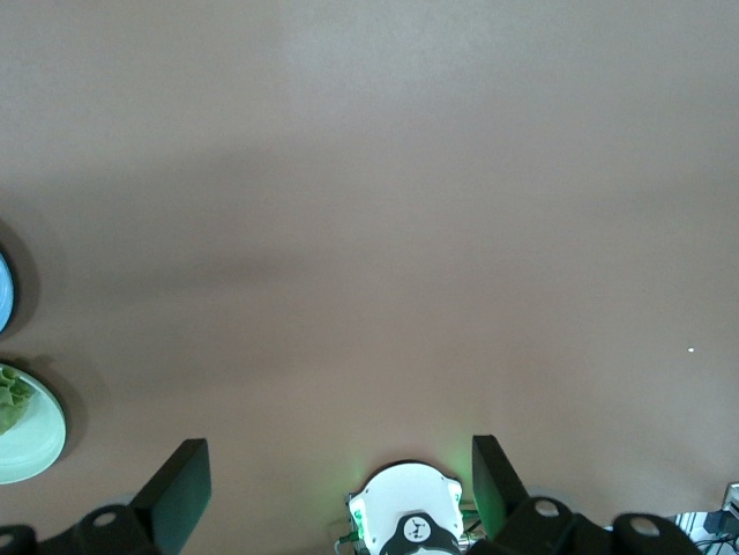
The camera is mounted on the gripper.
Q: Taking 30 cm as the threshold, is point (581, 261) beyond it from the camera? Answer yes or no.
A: yes
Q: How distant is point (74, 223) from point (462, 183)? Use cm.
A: 46.3
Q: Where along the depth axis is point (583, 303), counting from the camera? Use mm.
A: 645
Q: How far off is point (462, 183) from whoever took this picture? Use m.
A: 0.553
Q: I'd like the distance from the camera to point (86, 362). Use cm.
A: 58.5
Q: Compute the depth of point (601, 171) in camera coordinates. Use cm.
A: 57.0
